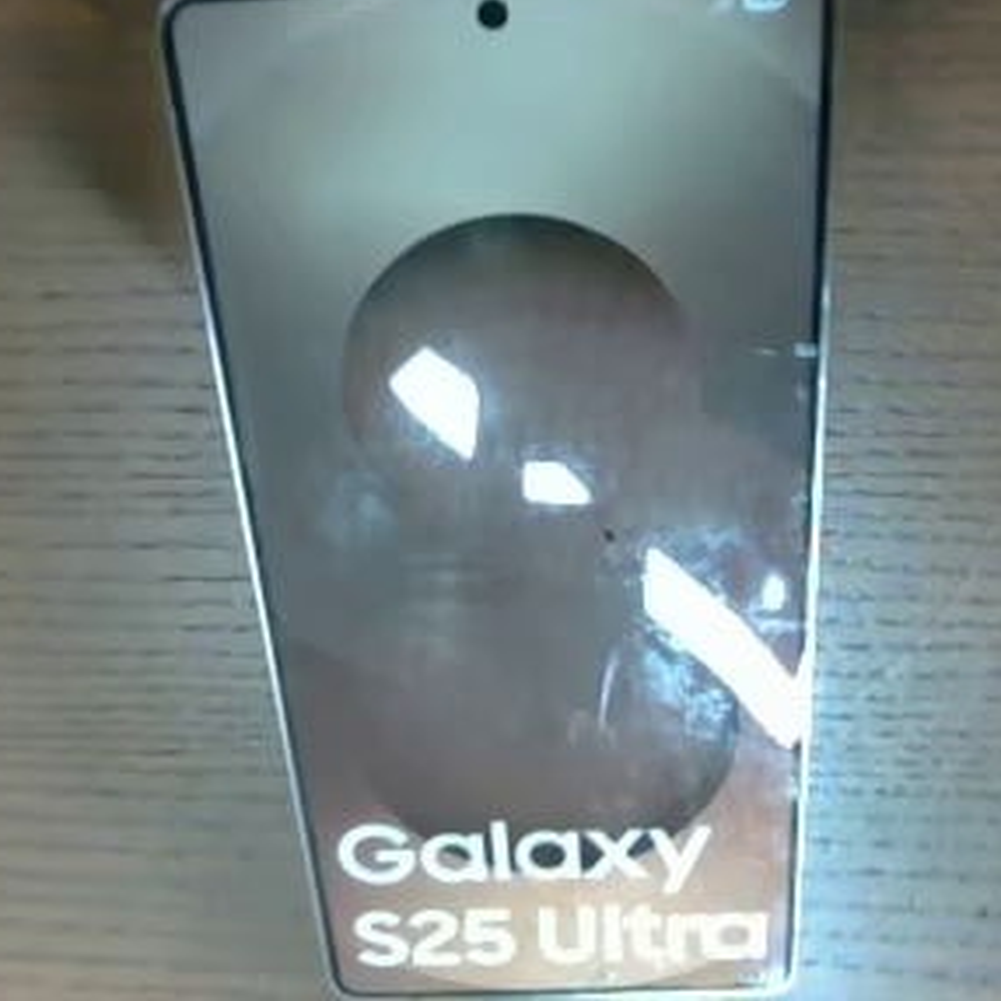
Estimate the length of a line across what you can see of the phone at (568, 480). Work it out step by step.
Real size ≈ 7.7 cm
Edge pixels: (243, 500), (816, 466)
Size in pixels = √((816 − 243)² + (500 − 466)²) = 574 px
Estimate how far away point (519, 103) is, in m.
0.133
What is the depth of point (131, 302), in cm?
15.1
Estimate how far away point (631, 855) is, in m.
0.176
